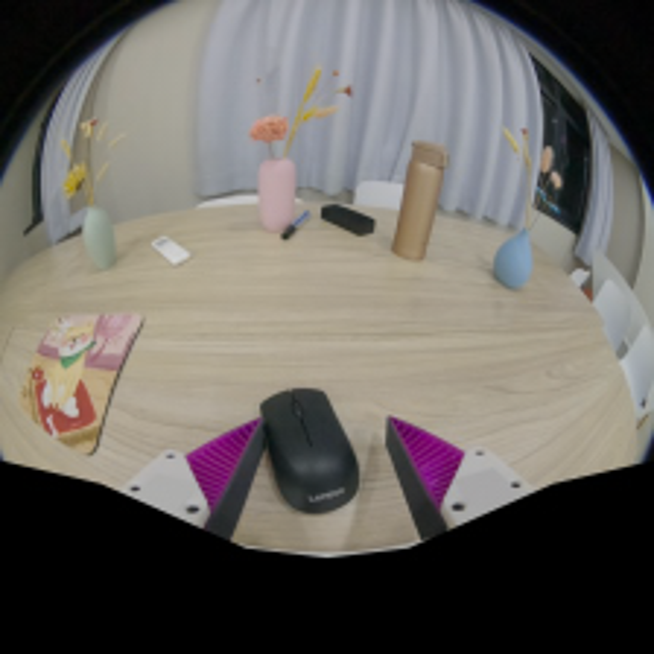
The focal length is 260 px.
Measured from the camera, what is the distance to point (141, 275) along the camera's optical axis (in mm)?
343

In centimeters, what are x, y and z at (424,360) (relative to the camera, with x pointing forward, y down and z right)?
(26.6, 3.8, 10.7)

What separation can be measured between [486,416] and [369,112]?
40.69 inches

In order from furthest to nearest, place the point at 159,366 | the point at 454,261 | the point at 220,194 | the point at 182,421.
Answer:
the point at 220,194 > the point at 454,261 > the point at 159,366 > the point at 182,421

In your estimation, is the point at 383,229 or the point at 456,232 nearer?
the point at 383,229

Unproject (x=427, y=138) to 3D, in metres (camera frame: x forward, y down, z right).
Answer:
(0.802, -0.800, 0.428)

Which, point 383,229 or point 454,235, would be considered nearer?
point 383,229

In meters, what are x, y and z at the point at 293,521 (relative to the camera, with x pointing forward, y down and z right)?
(0.141, 0.140, -0.024)

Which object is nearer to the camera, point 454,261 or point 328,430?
point 328,430

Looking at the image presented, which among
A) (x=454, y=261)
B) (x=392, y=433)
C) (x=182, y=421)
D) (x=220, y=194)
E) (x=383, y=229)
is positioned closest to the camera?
(x=392, y=433)

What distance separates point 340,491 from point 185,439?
0.13m

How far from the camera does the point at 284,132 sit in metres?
0.33

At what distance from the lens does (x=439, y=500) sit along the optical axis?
70 mm

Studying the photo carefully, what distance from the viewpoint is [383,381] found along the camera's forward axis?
0.796 feet

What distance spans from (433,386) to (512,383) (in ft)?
0.39

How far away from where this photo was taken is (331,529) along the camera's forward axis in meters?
0.14

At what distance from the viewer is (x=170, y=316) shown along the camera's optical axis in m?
0.28

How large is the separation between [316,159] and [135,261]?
31.64 inches

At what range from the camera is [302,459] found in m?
0.14

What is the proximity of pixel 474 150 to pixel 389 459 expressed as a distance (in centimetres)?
130.2

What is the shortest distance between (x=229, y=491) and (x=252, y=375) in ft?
0.52

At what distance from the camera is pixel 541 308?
0.39m

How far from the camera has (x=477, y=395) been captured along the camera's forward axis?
234 millimetres
